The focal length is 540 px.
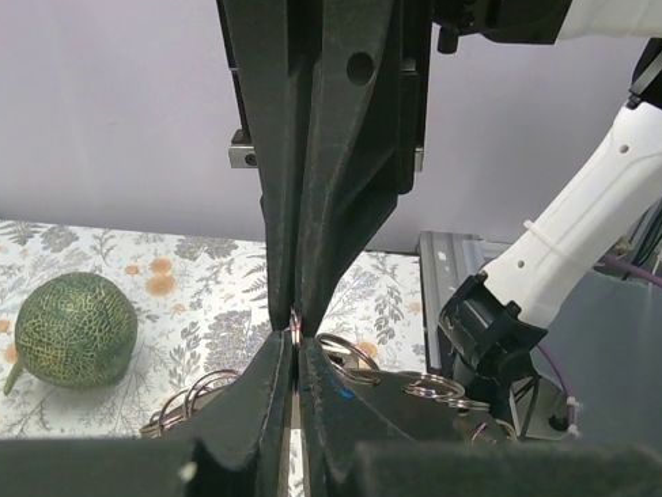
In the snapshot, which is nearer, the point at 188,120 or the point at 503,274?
the point at 503,274

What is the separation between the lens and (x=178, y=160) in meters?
0.756

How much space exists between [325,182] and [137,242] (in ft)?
2.216

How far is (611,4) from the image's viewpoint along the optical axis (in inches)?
11.87

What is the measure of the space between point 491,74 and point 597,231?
29.7 centimetres

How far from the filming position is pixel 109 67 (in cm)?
68.3

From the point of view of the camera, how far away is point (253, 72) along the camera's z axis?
0.521ft

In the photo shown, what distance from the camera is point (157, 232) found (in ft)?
2.736

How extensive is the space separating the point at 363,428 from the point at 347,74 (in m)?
0.105

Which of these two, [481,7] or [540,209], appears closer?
[481,7]

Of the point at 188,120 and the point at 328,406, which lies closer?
the point at 328,406

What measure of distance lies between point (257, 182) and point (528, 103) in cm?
37.0

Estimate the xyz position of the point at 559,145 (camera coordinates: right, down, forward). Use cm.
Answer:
(29.6, -13.3, 71.7)

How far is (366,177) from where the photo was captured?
17.0 cm

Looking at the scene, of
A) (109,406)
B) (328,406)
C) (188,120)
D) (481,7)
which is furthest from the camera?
(188,120)

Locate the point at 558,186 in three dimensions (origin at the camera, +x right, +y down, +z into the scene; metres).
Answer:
(0.311, -0.084, 0.755)

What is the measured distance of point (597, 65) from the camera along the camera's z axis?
2.145 feet

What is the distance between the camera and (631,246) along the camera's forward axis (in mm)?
740

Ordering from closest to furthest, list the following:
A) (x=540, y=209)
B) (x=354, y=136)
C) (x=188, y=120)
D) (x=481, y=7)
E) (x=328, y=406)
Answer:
(x=328, y=406) → (x=354, y=136) → (x=481, y=7) → (x=188, y=120) → (x=540, y=209)

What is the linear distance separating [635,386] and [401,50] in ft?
1.942

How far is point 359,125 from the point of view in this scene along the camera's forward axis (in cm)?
15.5

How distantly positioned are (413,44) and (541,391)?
503 mm

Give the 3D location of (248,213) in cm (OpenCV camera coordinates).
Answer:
(-12.5, -5.1, 80.2)
